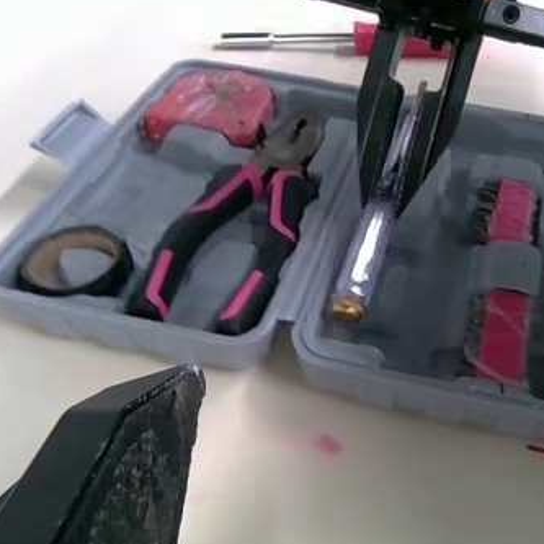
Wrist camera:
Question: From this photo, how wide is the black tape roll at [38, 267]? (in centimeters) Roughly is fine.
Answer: I'd estimate 5 cm.

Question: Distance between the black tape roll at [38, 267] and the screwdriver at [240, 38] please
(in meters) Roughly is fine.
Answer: Looks like 0.24 m.

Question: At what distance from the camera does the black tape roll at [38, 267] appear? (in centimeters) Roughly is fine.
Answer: I'd say 26 cm.

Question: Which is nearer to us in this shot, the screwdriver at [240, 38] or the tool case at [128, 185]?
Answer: Looks like the tool case.

